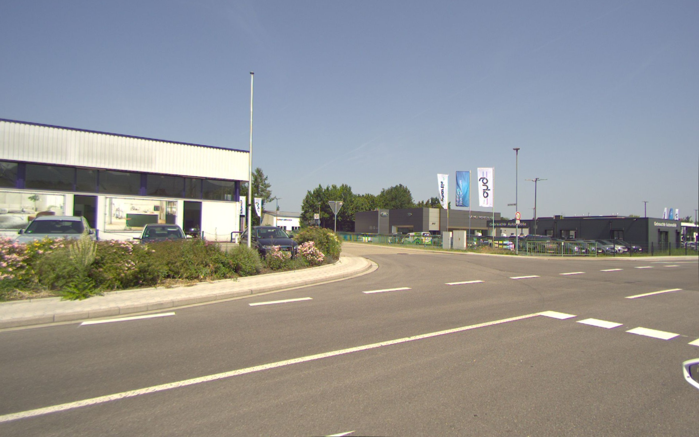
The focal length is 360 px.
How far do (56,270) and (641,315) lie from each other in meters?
12.0

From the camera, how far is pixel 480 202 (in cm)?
3428

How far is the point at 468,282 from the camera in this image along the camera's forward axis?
1062 centimetres

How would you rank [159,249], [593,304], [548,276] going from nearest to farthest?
[593,304] < [159,249] < [548,276]

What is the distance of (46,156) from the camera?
809 inches

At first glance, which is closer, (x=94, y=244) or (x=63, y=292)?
(x=63, y=292)

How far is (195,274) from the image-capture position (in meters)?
10.2

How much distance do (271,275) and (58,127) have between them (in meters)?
18.7

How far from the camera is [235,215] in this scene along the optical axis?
2632 cm

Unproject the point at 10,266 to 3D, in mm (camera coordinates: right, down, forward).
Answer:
(-7692, 971, 8072)

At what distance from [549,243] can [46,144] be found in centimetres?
3281

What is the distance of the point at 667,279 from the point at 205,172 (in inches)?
977

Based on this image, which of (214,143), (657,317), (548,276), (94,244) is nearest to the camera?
(657,317)

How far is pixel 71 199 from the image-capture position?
70.7ft

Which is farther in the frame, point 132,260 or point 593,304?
point 132,260

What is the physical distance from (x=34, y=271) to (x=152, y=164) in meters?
16.7

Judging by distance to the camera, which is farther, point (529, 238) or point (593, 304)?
point (529, 238)

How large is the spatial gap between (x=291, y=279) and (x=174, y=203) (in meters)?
17.4

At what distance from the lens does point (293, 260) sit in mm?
13510

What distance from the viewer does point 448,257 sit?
19400 millimetres

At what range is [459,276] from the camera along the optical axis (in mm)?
11750

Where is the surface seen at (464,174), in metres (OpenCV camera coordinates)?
(11.57, -4.65, 37.04)

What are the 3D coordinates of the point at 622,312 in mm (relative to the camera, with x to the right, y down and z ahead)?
(4872, 1581, 6466)
